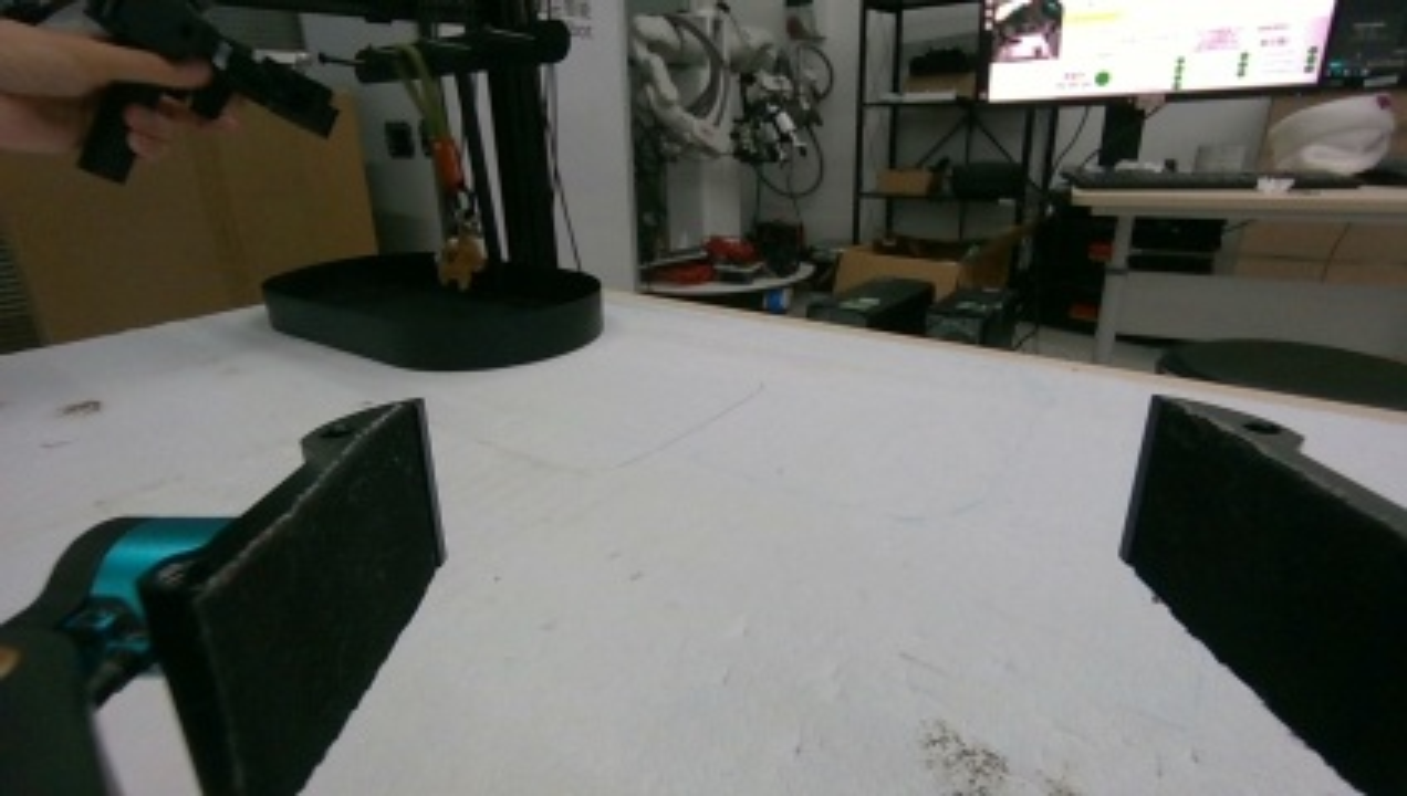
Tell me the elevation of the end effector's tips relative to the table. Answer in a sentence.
The drop is 8.6 cm.

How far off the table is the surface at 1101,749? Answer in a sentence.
It's 0.0 cm up.

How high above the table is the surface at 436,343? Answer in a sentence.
Its height is 1.9 cm.

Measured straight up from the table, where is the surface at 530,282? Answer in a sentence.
Its height is 2.1 cm.

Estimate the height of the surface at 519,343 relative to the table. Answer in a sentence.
It's 1.5 cm up.

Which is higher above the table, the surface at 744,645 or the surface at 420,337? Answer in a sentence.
It's the surface at 420,337.

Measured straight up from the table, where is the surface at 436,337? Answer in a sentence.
Its height is 2.3 cm.

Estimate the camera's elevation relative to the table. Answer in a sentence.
The camera is at 13.2 cm.

